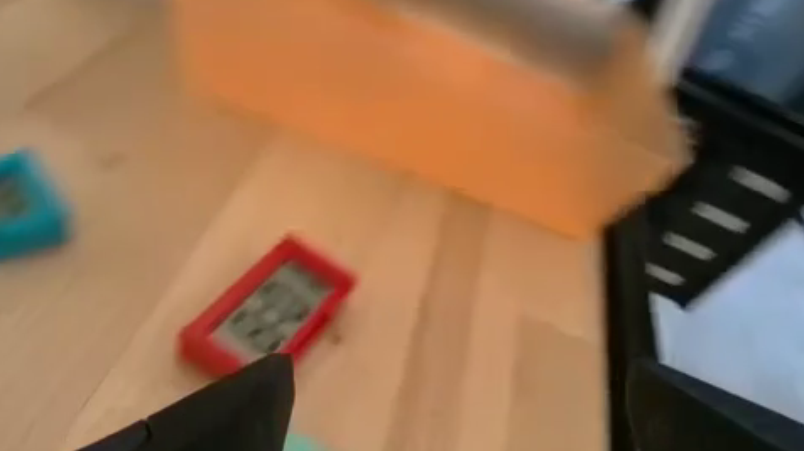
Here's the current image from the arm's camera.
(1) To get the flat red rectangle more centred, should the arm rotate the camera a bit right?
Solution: No
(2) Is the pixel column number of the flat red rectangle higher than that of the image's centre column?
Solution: No
